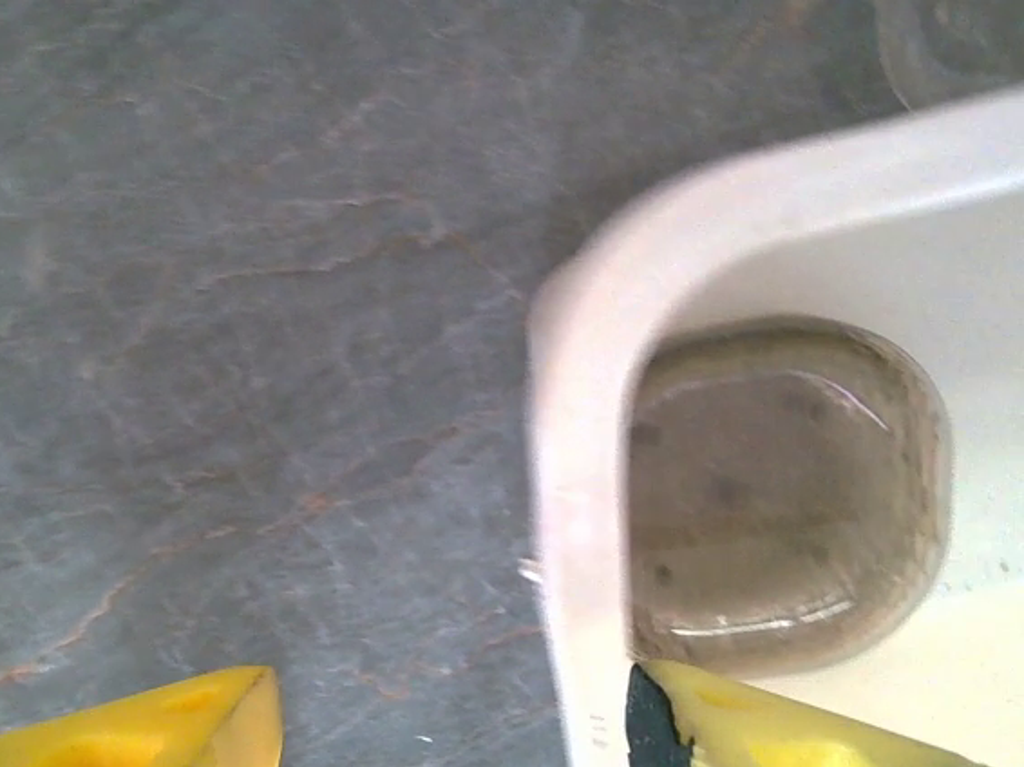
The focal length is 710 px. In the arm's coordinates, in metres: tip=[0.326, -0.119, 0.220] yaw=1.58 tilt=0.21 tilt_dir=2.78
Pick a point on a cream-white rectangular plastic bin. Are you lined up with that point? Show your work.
Cream-white rectangular plastic bin: at (905, 266)
Where the gripper would land: (411, 392)
Error right in the image ≈ 0.193 m
Error up in the image ≈ 0.047 m
Image right, in the arm's axes = (cos(yaw), sin(yaw)) = (cos(1.58), sin(1.58)) = (-0.009, 1.000)
Image up, in the arm's axes = (-sin(yaw), cos(yaw)) = (-1.000, -0.009)
Move = error right * image right + error up * image up = 0.193 * (-0.009, 1.000) + 0.047 * (-1.000, -0.009) = (-0.049, 0.193) m
Target = tip + move = (0.326, -0.119) + (-0.049, 0.193) = (0.277, 0.074) m
Length of the move = sqrt((-0.049)^2 + 0.193^2) = 0.199 m
Lined up (within 0.02 m)? 0.199 >= 0.02, so no
